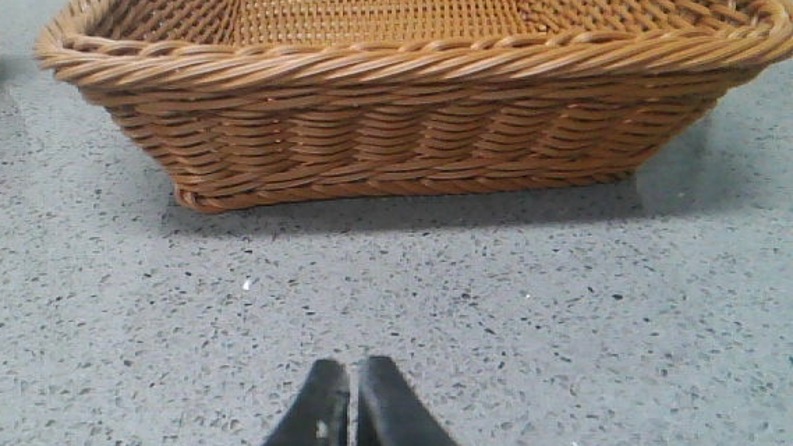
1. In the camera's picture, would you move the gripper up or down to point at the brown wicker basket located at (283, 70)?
up
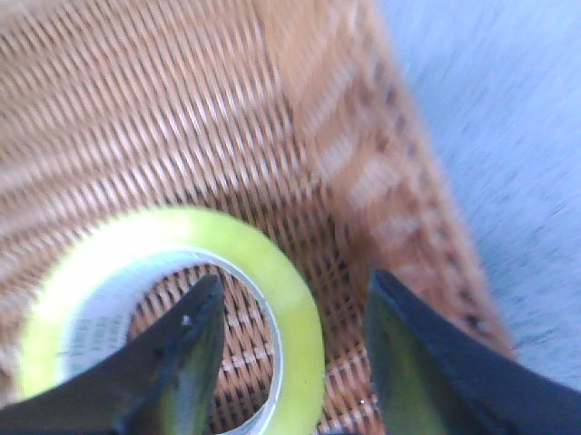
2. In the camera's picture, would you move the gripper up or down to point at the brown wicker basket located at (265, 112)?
up
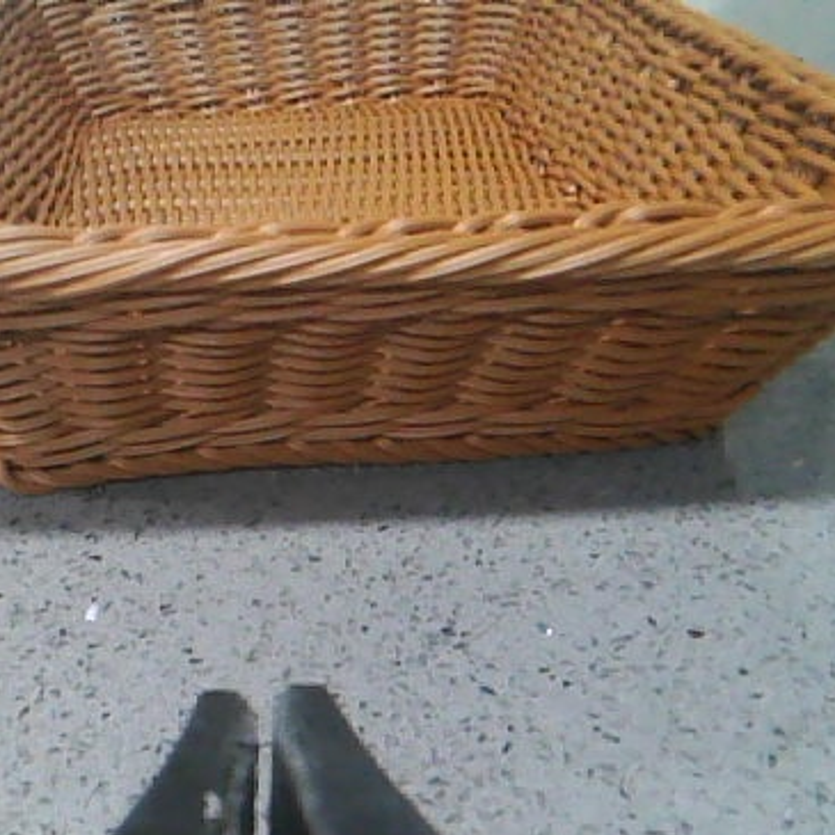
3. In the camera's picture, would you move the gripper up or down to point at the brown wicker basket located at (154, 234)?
up
